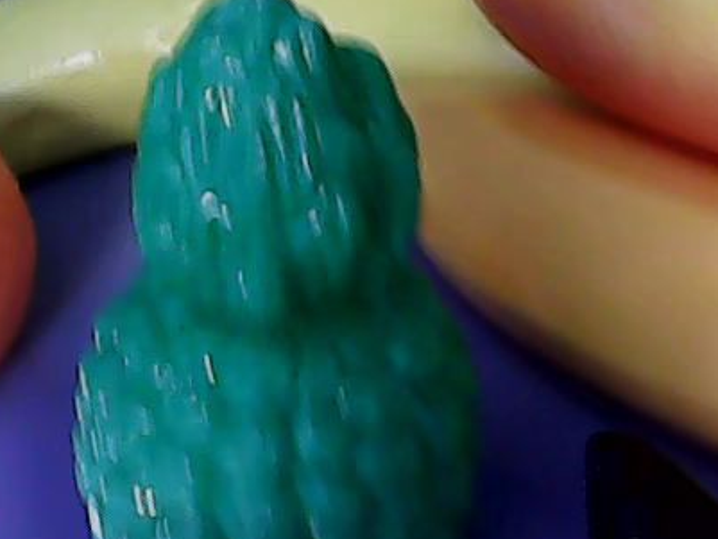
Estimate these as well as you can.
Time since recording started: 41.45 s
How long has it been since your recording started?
It has been 41.45 seconds since the recording started.
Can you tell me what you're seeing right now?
I see a close-up of a bumpy green object in front of smooth yellowish and reddish rounded shapes, with a blue surface around it.
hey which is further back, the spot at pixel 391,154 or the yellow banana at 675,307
yellow banana at 675,307
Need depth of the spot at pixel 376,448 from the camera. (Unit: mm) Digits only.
108
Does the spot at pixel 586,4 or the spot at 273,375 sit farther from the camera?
spot at pixel 586,4
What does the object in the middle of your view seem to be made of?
It seems to be made of shiny moulded plastic or rubber.
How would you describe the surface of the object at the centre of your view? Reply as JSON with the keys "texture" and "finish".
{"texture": "bumpy and ridged", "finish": "shiny"}
